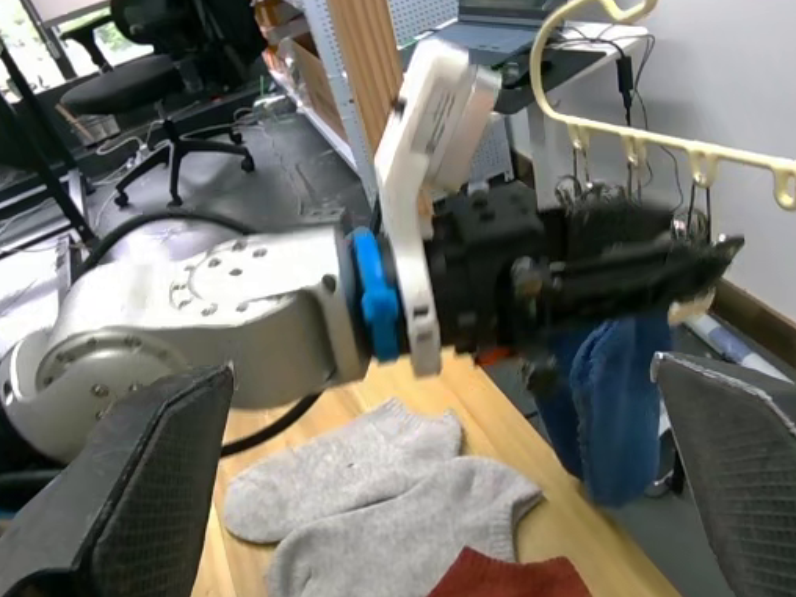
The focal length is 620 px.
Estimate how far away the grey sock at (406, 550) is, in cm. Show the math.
True size ≈ 6.7 cm
Edge pixels: (385, 502), (427, 595)
Size in pixels = sqrt((427 - 385)^2 + (595 - 502)^2) = 102 px
Depth = focal length * true size / size in pixels = 620 * 6.7 / 102 = 40.7 cm
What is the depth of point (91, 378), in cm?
21.6
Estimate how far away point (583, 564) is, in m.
0.36
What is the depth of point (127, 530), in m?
0.07
